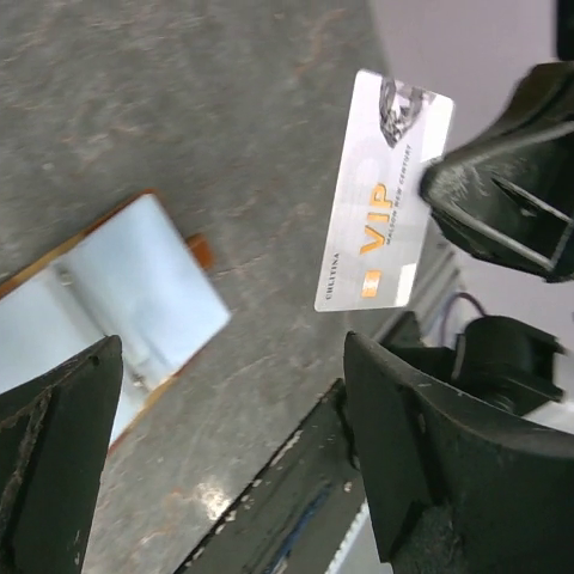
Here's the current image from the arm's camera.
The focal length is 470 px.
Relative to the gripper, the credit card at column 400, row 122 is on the right.
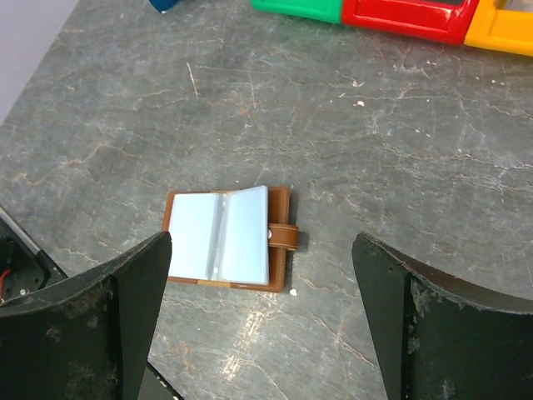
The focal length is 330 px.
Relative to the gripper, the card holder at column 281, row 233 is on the right.
